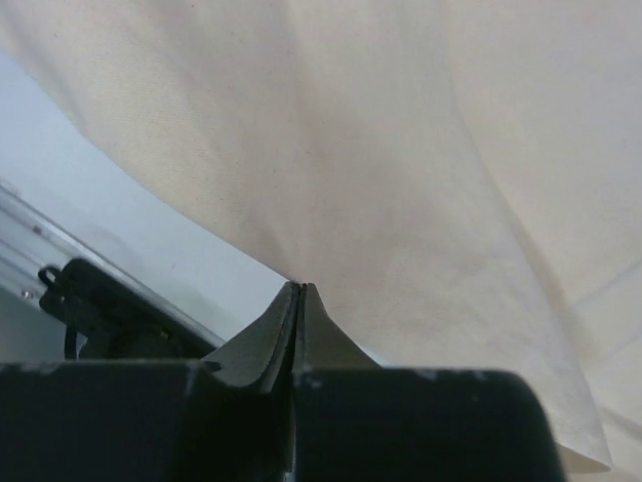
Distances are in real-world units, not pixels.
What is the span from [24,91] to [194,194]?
13.3 cm

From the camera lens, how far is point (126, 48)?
250mm

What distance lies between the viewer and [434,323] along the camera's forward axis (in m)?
0.333

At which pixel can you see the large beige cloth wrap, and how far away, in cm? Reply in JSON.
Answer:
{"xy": [422, 147], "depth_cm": 27.2}

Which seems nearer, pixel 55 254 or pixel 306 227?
pixel 306 227

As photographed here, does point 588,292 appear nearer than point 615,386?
Yes

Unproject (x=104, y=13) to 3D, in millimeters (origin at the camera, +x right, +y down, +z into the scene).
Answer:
(-132, -138, 241)

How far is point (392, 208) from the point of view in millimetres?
293

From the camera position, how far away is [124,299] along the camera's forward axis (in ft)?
1.145

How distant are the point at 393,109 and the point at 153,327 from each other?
269 millimetres

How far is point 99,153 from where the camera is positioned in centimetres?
28.8

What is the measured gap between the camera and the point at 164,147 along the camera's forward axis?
0.275m

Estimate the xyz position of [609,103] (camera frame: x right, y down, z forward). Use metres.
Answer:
(0.184, -0.088, 0.256)

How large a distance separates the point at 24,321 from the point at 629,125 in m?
0.512

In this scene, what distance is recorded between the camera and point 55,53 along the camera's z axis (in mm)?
253

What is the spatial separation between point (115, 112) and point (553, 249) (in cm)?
33.0

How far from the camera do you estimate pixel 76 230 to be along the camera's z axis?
12.59 inches

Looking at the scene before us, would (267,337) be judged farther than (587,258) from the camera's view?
No
